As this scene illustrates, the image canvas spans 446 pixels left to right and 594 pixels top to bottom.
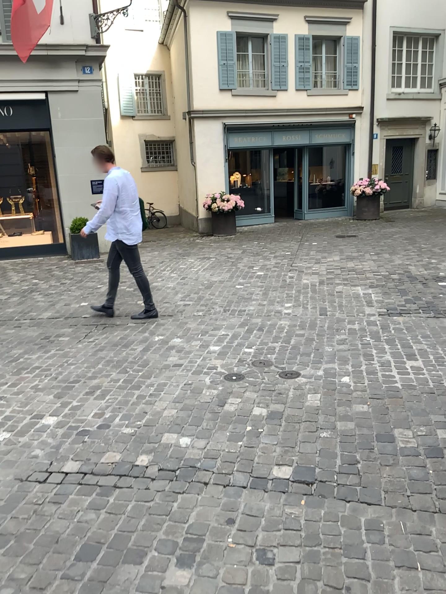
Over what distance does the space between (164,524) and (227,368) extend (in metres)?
1.75

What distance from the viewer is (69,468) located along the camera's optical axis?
108 inches

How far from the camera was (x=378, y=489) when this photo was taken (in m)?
2.44

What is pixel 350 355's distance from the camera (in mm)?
4062

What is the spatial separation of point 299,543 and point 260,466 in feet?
1.94

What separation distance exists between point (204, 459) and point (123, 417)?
2.46 feet

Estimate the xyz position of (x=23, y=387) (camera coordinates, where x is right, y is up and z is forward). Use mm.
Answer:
(-1518, -742, 3785)

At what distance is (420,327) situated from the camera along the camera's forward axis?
4.62m

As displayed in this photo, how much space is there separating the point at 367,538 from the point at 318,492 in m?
0.36

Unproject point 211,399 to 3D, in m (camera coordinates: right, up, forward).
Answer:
(-0.07, -0.75, 3.44)

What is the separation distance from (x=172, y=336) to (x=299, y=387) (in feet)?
5.32

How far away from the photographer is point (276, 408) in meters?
3.26

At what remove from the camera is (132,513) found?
7.75 ft

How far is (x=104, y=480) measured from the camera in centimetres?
263

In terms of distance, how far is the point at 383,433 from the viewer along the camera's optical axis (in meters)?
2.90

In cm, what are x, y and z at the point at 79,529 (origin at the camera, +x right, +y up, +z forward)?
(-65, -109, 226)

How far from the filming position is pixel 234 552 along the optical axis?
6.80 ft
